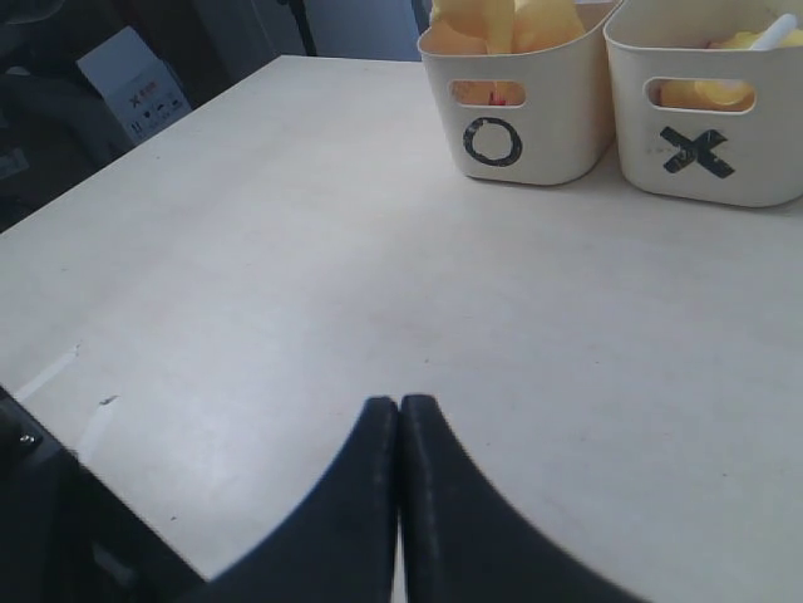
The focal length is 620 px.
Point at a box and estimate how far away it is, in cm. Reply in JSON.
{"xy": [134, 82], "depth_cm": 165.5}
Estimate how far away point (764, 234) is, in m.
0.489
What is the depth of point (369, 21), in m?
1.492
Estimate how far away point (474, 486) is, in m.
0.084
